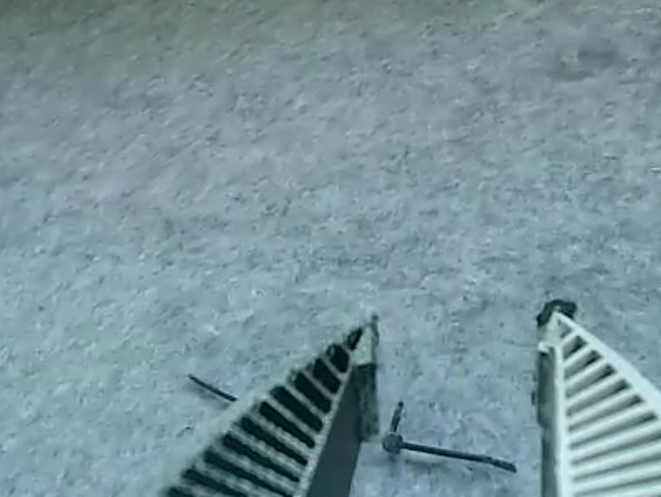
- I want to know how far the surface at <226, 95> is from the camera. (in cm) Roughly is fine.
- Close to 34 centimeters.
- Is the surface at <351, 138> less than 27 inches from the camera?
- Yes
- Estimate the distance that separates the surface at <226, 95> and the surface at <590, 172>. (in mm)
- Estimated: 170 millimeters.
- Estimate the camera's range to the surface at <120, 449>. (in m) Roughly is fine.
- About 0.24 meters.
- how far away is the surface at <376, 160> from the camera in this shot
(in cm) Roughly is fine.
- I'd estimate 28 centimeters.
